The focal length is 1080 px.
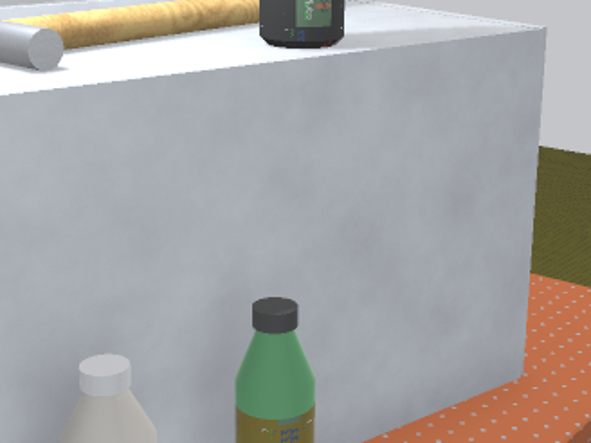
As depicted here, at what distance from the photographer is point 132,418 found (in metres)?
0.648

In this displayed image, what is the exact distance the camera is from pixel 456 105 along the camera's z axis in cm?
83.5

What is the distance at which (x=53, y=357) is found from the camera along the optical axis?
0.671 m

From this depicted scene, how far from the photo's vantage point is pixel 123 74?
669 millimetres

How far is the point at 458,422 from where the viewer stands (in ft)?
2.956

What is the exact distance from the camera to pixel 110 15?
0.766 metres

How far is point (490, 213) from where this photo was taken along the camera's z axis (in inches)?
35.12

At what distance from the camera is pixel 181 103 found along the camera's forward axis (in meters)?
0.681
